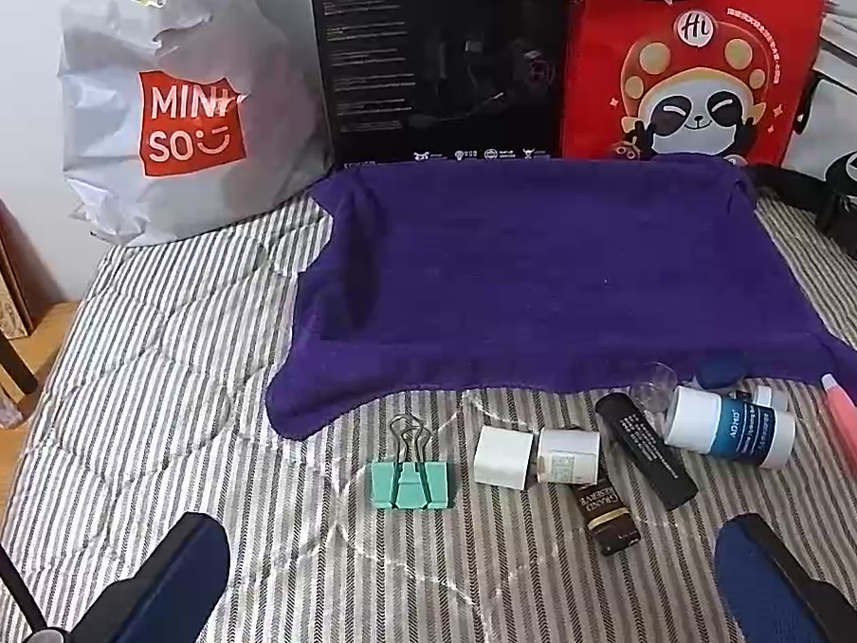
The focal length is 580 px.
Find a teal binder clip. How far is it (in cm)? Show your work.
Position in the image: (407, 482)
Edge pixels: (374, 461), (441, 461)
Apparent span = 441 − 374 = 67 px
Real span ≈ 3.7 cm
Distance from the camera = focal length × real span / apparent span = 580 × 3.7 / 67 = 32.0 cm
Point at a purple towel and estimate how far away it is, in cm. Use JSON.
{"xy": [565, 277], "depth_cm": 42.3}
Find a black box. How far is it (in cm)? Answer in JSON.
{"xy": [438, 28], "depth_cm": 41.8}
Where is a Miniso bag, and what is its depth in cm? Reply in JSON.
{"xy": [191, 119], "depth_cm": 37.2}
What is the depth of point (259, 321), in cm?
40.5
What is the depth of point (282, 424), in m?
0.335
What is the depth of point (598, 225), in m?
0.465
